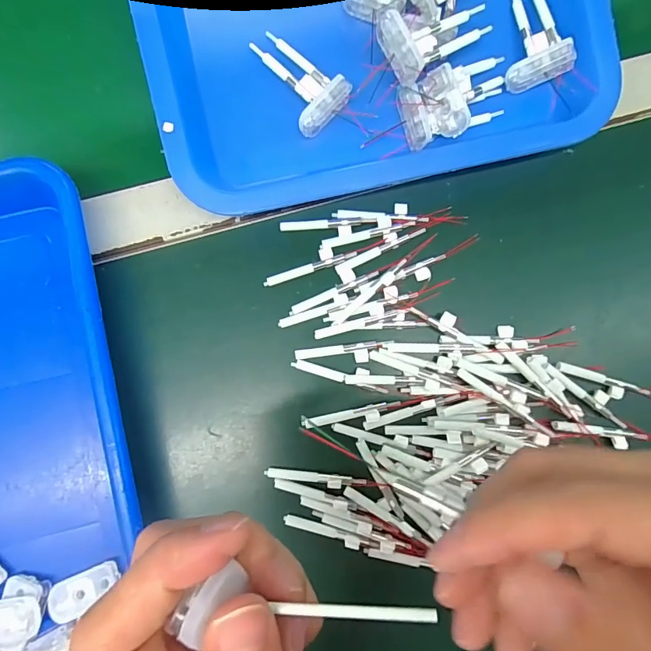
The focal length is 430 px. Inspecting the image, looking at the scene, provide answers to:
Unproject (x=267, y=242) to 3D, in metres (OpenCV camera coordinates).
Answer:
(-0.036, -0.051, 0.269)

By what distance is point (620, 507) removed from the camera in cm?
10.2

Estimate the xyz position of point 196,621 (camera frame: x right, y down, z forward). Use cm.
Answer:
(-3.1, 7.1, 10.3)

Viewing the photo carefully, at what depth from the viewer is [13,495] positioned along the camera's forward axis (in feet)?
0.816

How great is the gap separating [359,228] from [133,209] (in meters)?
0.142

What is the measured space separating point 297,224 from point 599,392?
0.209 m

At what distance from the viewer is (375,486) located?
0.256 metres

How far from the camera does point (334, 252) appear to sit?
0.269 metres

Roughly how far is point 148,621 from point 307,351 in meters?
0.172

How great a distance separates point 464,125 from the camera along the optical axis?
252 millimetres

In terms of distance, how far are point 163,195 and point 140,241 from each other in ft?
0.104

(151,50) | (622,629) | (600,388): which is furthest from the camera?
(600,388)

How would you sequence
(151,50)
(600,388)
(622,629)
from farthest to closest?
1. (600,388)
2. (151,50)
3. (622,629)

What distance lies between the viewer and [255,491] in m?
0.255

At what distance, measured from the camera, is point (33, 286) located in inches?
10.35

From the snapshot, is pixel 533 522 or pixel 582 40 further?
pixel 582 40

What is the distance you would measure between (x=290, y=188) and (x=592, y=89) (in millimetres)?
184

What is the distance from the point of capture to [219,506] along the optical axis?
25.5 cm

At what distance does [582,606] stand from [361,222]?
0.705 feet

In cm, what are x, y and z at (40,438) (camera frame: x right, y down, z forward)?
(-16.6, 6.6, 25.3)

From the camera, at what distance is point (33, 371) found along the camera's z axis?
10.15 inches

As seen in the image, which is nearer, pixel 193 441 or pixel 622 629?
pixel 622 629
